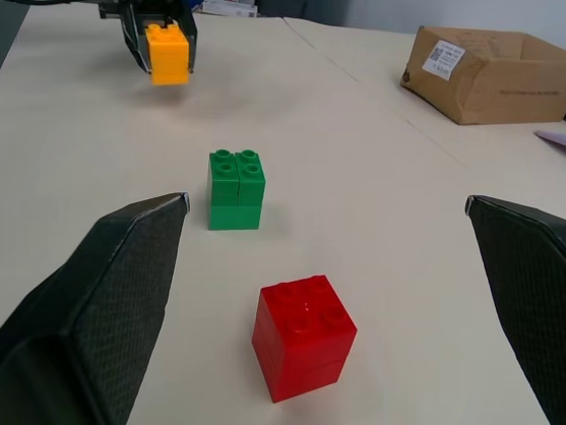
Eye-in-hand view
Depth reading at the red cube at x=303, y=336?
~0.15 m
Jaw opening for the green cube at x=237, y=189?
~0.03 m
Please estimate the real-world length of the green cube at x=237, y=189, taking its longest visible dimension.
~0.05 m
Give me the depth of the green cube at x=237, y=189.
~0.24 m
